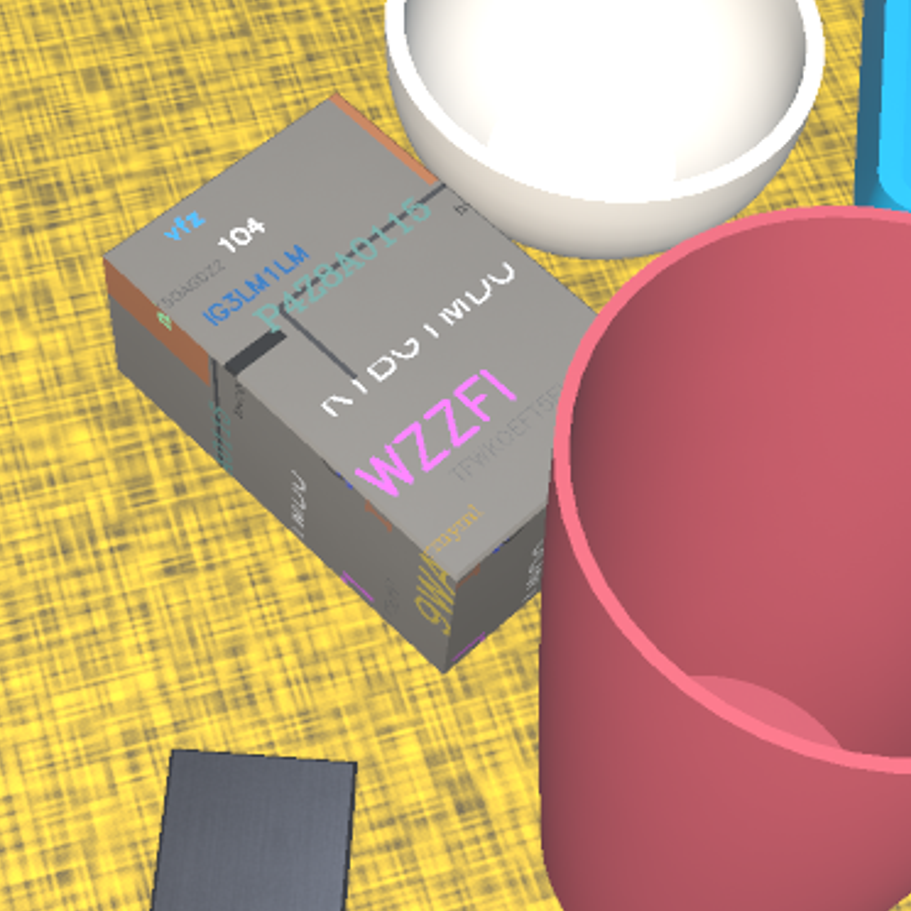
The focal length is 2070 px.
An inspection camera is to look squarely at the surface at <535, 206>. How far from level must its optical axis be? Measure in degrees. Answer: 4
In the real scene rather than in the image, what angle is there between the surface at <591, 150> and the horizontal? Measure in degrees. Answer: 0
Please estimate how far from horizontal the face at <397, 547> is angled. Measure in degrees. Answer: 89
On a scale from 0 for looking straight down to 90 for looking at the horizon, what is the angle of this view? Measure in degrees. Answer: 32
